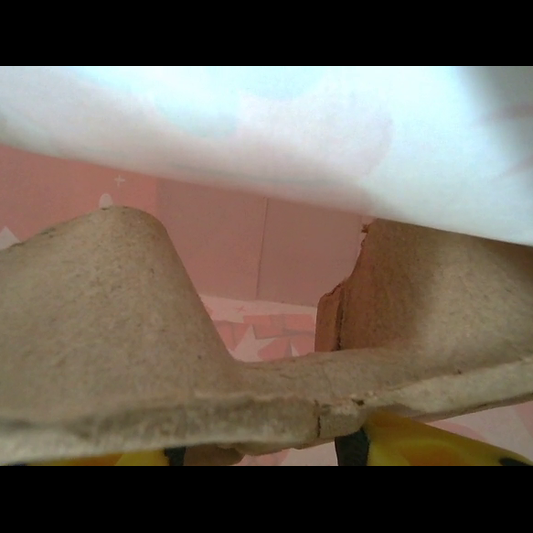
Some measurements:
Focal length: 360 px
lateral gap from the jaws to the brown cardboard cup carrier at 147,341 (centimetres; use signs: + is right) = -2.1
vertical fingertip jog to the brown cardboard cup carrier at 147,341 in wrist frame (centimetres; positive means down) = -3.4
